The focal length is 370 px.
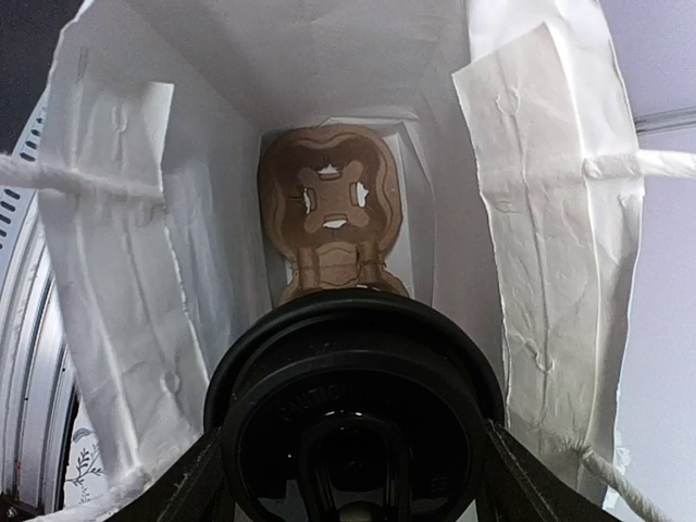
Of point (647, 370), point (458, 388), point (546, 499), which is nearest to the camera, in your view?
point (546, 499)

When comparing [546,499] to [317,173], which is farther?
[317,173]

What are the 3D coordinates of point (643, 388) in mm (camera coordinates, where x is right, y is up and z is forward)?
(497, -221, 464)

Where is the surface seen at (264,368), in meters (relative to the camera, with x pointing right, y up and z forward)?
(-0.020, -0.026, 0.083)

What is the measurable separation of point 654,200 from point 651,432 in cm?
43.8

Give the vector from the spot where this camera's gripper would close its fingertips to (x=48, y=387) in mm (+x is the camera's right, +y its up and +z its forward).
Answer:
(-264, -60, 141)

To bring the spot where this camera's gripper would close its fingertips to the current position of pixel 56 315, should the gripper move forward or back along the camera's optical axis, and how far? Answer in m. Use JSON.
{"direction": "forward", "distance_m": 0.147}

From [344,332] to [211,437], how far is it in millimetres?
43

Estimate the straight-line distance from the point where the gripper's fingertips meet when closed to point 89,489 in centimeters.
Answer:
33.8

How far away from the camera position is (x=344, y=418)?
3.14 inches

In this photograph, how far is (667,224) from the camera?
522 mm

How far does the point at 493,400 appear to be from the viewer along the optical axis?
3.58 inches

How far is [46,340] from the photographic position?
0.772 feet

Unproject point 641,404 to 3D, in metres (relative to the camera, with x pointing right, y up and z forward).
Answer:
(0.490, -0.245, 0.456)

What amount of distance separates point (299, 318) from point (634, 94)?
83.6cm

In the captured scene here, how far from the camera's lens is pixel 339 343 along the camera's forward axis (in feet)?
0.270

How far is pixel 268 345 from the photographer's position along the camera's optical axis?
91mm

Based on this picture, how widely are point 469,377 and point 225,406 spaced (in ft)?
0.218

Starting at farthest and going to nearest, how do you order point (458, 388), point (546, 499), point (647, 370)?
point (647, 370) > point (458, 388) > point (546, 499)

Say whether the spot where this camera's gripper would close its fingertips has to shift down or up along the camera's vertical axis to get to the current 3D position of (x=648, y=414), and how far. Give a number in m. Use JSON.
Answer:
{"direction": "down", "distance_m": 0.206}

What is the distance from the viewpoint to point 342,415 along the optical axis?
8.0cm

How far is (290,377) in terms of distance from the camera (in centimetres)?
7.8

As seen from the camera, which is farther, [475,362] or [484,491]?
[475,362]

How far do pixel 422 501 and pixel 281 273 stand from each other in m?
0.257

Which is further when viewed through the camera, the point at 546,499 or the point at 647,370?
the point at 647,370

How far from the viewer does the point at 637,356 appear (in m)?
0.498

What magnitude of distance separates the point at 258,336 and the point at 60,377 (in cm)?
28.3
